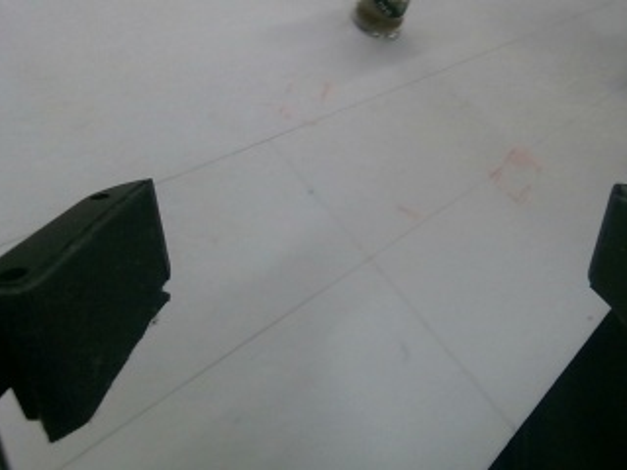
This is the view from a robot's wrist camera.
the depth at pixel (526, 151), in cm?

29.4 centimeters

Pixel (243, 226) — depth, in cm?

21.7 centimeters

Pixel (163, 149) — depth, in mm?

232 millimeters

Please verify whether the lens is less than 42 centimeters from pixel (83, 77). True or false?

true

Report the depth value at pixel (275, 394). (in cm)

17.8 centimeters

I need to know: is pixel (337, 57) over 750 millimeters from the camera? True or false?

false

